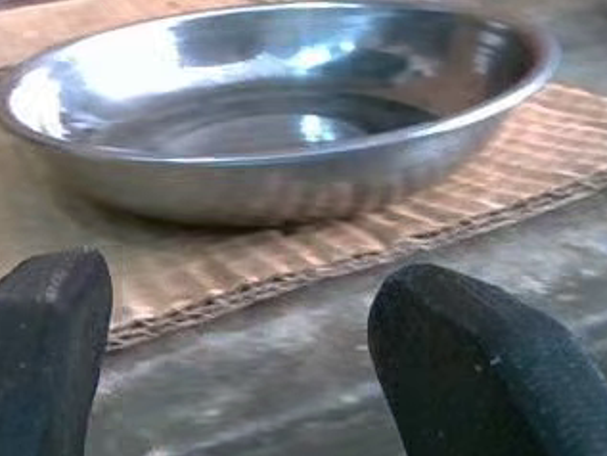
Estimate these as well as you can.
Q1. Work out how far point (x=223, y=451) is from the camera's viewpoint.
(a) 0.148 meters (b) 0.270 meters (c) 0.081 meters
A1. a

Q2. does point (x=52, y=8) sit closer to the lens than point (x=322, y=179) does
(a) Yes (b) No
A2. b

Q3. If you measured straight from point (x=52, y=8) to point (x=152, y=334) with a ruler, what would you get?
(a) 0.708 meters (b) 1.071 meters (c) 0.309 meters (d) 0.467 meters
A3. c

Q4. So how far away from us is point (x=420, y=27) in this picture?
(a) 0.272 meters (b) 2.044 meters (c) 0.533 meters (d) 1.044 meters
A4. a

Q5. distance camera point (x=152, y=334)
(a) 0.254 meters (b) 0.105 meters (c) 0.163 meters
A5. c

Q6. Based on this photo, what's the distance between point (x=223, y=451) and point (x=322, y=179)?
(a) 0.019 meters (b) 0.066 meters (c) 0.035 meters
A6. b

